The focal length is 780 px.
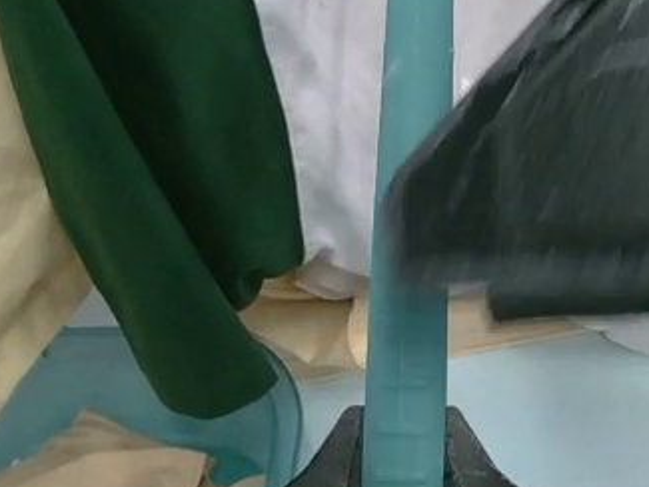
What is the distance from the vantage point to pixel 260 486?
0.433 metres

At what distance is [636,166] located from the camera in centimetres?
6.7

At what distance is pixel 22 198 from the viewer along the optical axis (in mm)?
366

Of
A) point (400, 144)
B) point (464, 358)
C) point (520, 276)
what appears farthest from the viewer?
point (464, 358)

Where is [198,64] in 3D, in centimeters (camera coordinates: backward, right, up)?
(-31.4, -4.7, 6.8)

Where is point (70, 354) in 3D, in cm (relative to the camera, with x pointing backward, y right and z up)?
(-55.3, -17.4, -7.7)

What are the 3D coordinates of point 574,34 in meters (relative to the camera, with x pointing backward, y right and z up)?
(-0.071, 0.023, 0.019)

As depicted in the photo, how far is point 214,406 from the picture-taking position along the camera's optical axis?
0.397m

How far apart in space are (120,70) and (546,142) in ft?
0.840

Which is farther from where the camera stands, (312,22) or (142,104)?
(312,22)

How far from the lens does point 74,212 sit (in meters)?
0.339

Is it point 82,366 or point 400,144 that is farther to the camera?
point 82,366

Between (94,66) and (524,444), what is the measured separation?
0.326 m

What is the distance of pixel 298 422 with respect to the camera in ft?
1.385

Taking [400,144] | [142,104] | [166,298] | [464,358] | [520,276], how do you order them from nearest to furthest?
1. [520,276]
2. [400,144]
3. [142,104]
4. [166,298]
5. [464,358]

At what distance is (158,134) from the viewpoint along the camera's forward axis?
0.323 m

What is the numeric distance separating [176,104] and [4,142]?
0.082 metres

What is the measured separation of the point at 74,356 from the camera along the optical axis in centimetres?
55.1

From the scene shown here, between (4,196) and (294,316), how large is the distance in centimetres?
20.2

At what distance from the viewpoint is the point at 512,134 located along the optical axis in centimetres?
7.3

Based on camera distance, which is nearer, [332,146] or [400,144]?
[400,144]

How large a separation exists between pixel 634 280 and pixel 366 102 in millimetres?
351

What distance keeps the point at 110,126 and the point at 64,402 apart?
0.280 metres
